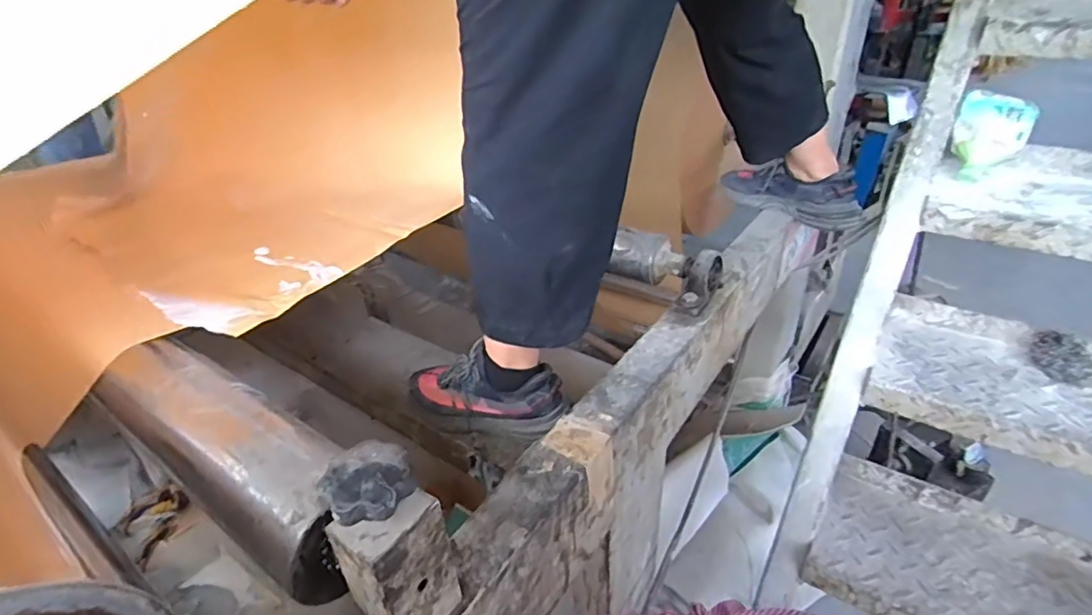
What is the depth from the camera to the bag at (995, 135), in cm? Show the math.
Edges: (999, 93), (970, 180)
Real span parallel to the image plane ≈ 13.7 cm
Span in pixels = sqrt((999 - 970)^2 + (180 - 93)^2) = 92 px
Focal length ≈ 550 px
Depth = focal length * real span / span in pixels = 550 * 13.7 / 92 = 81.9 cm
